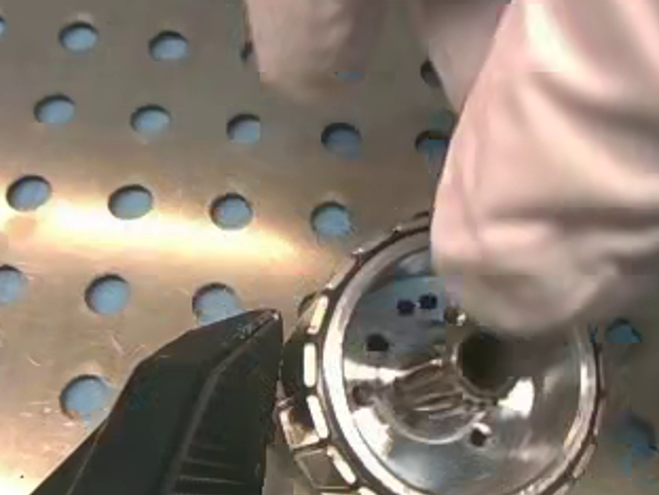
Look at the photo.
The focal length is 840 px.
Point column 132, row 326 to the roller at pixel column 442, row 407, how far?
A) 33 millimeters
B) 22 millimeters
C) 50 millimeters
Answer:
C
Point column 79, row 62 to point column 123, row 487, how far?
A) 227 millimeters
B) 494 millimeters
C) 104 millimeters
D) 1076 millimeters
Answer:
C
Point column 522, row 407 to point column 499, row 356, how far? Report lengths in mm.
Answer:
7 millimeters.
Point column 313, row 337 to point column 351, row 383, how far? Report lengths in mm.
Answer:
8 millimeters.
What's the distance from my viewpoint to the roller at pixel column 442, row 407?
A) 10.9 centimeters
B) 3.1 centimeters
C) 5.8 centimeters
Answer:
A
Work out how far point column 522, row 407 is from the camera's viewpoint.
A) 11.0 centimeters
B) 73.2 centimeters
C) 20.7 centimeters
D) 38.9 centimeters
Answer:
A
